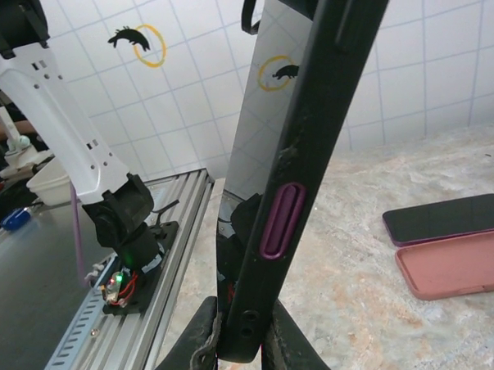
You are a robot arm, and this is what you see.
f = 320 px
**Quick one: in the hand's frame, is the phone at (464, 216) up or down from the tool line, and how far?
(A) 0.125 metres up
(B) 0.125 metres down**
B

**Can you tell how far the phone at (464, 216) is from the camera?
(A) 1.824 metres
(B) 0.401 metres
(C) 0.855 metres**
B

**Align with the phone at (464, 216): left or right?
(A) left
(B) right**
B

